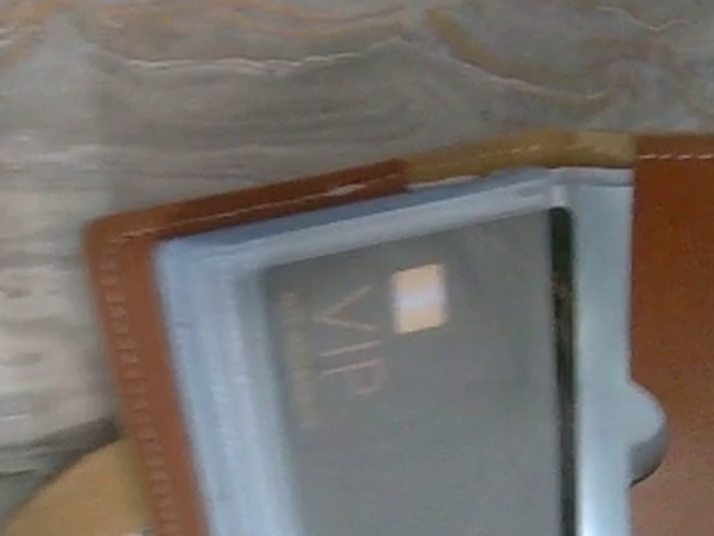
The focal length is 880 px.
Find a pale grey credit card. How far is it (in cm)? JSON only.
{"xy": [421, 350], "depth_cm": 15.0}
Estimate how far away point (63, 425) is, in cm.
16.5
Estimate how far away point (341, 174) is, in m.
0.17
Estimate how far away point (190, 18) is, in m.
0.16
